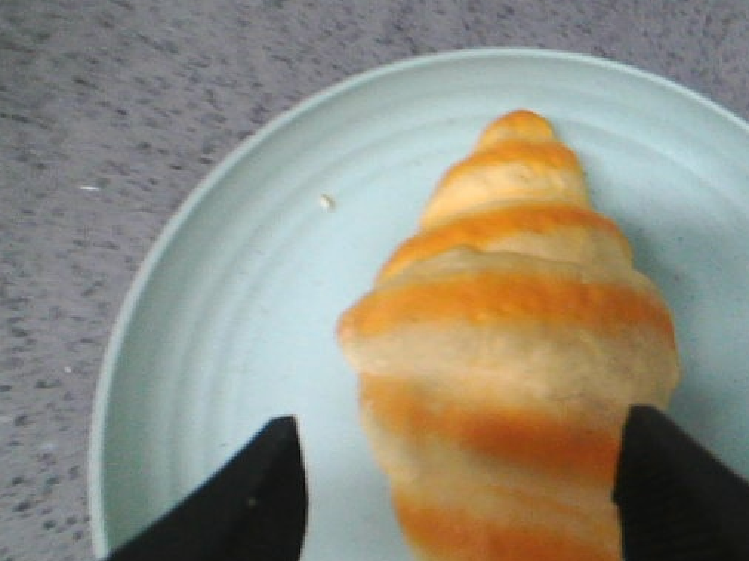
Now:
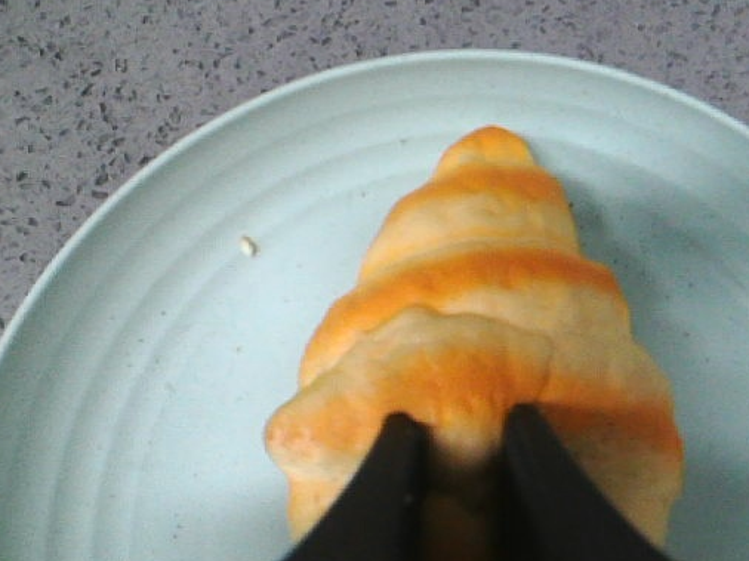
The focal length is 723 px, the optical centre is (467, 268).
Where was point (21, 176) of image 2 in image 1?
[143, 146]
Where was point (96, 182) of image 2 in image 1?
[204, 151]
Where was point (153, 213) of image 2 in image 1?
[258, 172]
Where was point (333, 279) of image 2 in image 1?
[393, 230]
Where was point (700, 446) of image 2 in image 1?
[686, 366]
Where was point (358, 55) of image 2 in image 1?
[414, 53]
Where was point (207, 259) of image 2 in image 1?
[295, 211]
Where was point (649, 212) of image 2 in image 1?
[648, 181]
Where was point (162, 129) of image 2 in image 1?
[256, 111]
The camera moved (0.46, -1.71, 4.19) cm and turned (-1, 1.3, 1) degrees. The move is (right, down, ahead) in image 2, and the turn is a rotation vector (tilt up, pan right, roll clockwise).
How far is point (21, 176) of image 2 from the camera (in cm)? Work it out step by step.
Match in image 1: (143, 146)
Lens distortion: small
Without the rotation = (143, 146) rotated by (1, -1.3, -1) degrees = (120, 138)
Parallax in x = 120 - 21 = 99 px
Pixels from centre = 120 - 467 = -347 px
Depth = (focal length * move right - pixels from centre * move ahead) / parallax = (723 * 0.46 - (-347) * 4.19) / 99 = (332.58 - (-1453.93)) / 99 = 1786.51 / 99 = 18.0 cm
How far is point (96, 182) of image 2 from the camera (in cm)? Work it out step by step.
Match in image 1: (204, 151)
Lens distortion: small
Without the rotation = (204, 151) rotated by (1, -1.3, -1) degrees = (182, 142)
Parallax in x = 182 - 96 = 86 px
Pixels from centre = 182 - 467 = -285 px
Depth = (focal length * move right - pixels from centre * move ahead) / parallax = (723 * 0.46 - (-285) * 4.19) / 86 = (332.58 - (-1194.15)) / 86 = 1526.73 / 86 = 17.8 cm
